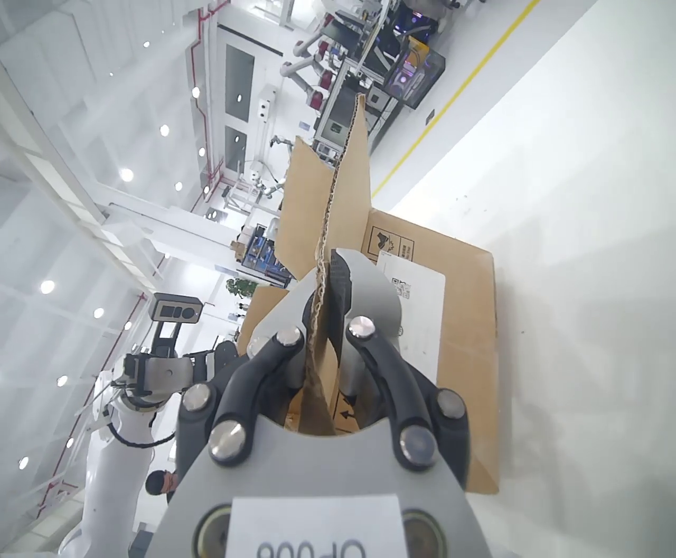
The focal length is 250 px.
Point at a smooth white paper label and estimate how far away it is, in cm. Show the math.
Position in the image: (418, 306)
Endpoints: (408, 260), (437, 377)
Size in pixels = sqrt((437 - 408)^2 + (377 - 260)^2) = 121 px
Real size: about 9.5 cm
Depth = focal length * real size / size in pixels = 250 * 9.5 / 121 = 19.6 cm
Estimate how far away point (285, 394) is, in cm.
8.4
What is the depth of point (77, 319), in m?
4.410
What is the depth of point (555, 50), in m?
0.298
